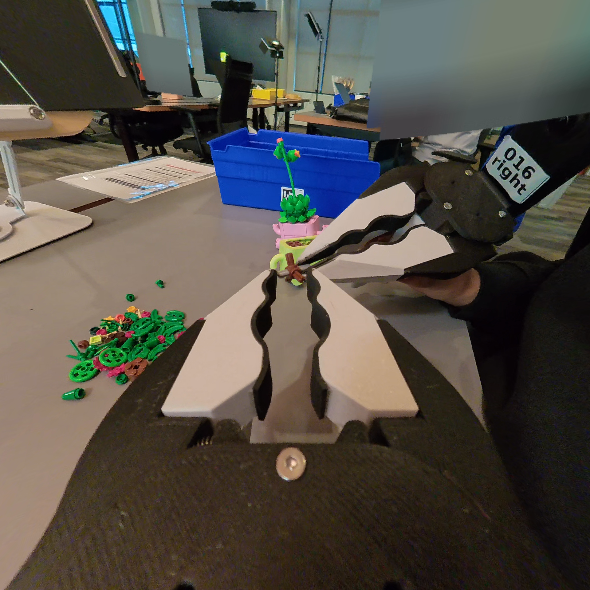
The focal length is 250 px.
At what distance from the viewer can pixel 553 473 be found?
136 millimetres

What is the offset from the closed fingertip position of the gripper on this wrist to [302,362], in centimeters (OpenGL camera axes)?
(0.6, -7.4, -6.6)

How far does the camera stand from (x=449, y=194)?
0.176 m

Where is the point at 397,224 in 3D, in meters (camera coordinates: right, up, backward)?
(0.073, 0.050, -0.177)

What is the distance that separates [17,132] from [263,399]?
0.393 m

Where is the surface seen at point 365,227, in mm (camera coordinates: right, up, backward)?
(47, 44, -163)

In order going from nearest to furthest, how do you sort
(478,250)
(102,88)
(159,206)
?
(478,250) → (102,88) → (159,206)

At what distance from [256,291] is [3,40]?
1.305 feet

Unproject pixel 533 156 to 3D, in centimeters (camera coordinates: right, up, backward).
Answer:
(14.5, 8.4, -15.0)

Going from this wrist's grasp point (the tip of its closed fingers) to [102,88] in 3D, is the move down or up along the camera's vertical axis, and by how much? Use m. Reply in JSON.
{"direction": "up", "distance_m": 0.249}

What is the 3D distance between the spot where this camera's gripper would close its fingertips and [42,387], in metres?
0.207

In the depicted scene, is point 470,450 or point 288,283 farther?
point 288,283

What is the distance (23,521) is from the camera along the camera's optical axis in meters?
0.129

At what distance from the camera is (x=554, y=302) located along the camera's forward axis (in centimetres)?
19.5

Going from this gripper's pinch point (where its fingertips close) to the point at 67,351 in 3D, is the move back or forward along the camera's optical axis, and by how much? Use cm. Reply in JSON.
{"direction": "forward", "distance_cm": 5.5}

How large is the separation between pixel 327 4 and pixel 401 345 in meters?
7.549

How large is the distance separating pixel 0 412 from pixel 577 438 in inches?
14.11

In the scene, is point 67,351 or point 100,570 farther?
point 67,351

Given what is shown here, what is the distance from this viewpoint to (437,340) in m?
0.251

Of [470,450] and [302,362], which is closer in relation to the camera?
[470,450]

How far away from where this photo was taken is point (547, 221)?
8.470ft

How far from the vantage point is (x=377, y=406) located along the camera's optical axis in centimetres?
6.5

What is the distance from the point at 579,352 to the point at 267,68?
250.95 inches

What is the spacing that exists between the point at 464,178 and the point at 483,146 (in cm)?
191.3

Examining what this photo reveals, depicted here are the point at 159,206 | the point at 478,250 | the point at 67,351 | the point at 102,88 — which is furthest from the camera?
the point at 159,206

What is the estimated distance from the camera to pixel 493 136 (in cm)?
164.3

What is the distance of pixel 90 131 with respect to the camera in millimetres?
3902
